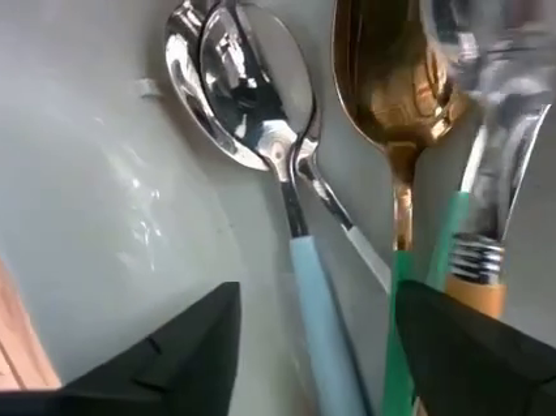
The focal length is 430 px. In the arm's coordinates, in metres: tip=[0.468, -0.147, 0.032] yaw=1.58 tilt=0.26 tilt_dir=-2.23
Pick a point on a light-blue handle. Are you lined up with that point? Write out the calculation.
Light-blue handle: pixel (298, 248)
Going straight down, the gripper lands at: (340, 274)
Error right in the image: about -0.012 m
Error up in the image: about 0.009 m
Image right, in the arm's axes = (cos(yaw), sin(yaw)) = (cos(1.58), sin(1.58)) = (-0.009, 1.000)
Image up, in the arm's axes = (-sin(yaw), cos(yaw)) = (-1.000, -0.009)
Move = error right * image right + error up * image up = -0.012 * (-0.009, 1.000) + 0.009 * (-1.000, -0.009) = (-0.009, -0.012) m
Goal = tip + move = (0.468, -0.147) + (-0.009, -0.012) = (0.459, -0.159) m
Distance to move = sqrt((-0.009)^2 + (-0.012)^2) = 0.015 m
Lined up (within 0.02 m)? 0.015 < 0.02, so yes
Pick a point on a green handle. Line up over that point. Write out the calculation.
Green handle: pixel (400, 313)
Going straight down, the gripper lands at: (340, 274)
Error right in the image: about 0.018 m
Error up in the image: about -0.001 m
Image right, in the arm's axes = (cos(yaw), sin(yaw)) = (cos(1.58), sin(1.58)) = (-0.009, 1.000)
Image up, in the arm's axes = (-sin(yaw), cos(yaw)) = (-1.000, -0.009)
Move = error right * image right + error up * image up = 0.018 * (-0.009, 1.000) + (-0.001) * (-1.000, -0.009) = (0.001, 0.018) m
Goal = tip + move = (0.468, -0.147) + (0.001, 0.018) = (0.469, -0.129) m
Distance to move = sqrt(0.001^2 + 0.018^2) = 0.018 m
Lined up to begin with (within 0.02 m)? 0.018 < 0.02, so yes
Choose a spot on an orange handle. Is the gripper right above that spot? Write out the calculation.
Orange handle: pixel (487, 184)
Going straight down, the gripper lands at: (340, 274)
Error right in the image: about 0.037 m
Error up in the image: about 0.031 m
Image right, in the arm's axes = (cos(yaw), sin(yaw)) = (cos(1.58), sin(1.58)) = (-0.009, 1.000)
Image up, in the arm's axes = (-sin(yaw), cos(yaw)) = (-1.000, -0.009)
Move = error right * image right + error up * image up = 0.037 * (-0.009, 1.000) + 0.031 * (-1.000, -0.009) = (-0.031, 0.037) m
Goal = tip + move = (0.468, -0.147) + (-0.031, 0.037) = (0.437, -0.110) m
Distance to move = sqrt((-0.031)^2 + 0.037^2) = 0.048 m
Lined up (within 0.02 m)? 0.048 >= 0.02, so no
